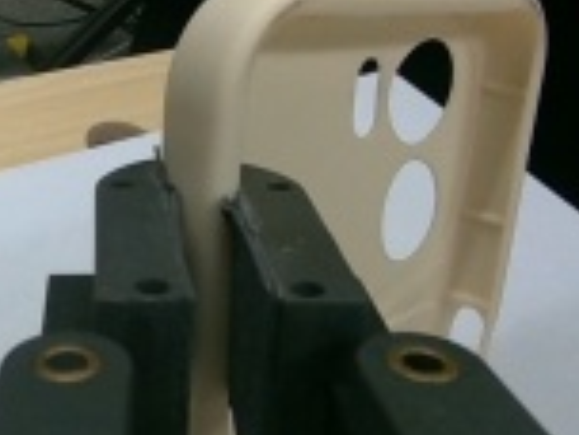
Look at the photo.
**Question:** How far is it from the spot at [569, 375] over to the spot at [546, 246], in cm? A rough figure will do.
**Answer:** ~10 centimetres

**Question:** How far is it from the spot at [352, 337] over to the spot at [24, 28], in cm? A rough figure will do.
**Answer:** ~179 centimetres

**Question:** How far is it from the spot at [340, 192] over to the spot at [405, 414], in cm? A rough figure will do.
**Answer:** ~12 centimetres

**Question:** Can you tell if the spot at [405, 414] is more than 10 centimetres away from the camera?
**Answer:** nope

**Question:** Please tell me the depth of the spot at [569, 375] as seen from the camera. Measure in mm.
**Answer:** ~472 millimetres

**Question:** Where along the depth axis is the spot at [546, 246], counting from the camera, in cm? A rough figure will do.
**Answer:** ~55 centimetres

